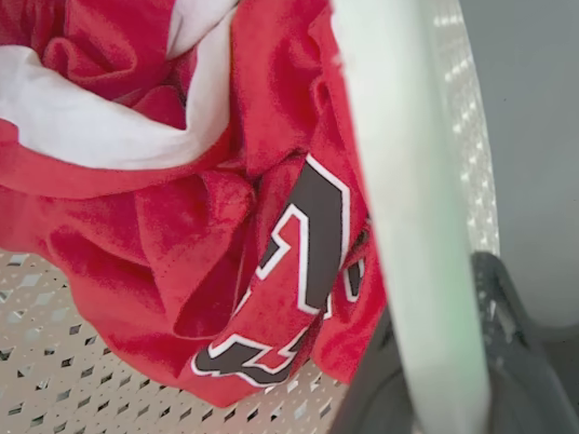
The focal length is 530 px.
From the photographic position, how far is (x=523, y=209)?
1.409 ft

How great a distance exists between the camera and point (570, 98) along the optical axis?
0.375 metres

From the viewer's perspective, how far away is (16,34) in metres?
0.281

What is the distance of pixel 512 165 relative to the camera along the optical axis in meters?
0.419

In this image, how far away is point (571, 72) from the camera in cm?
36.5
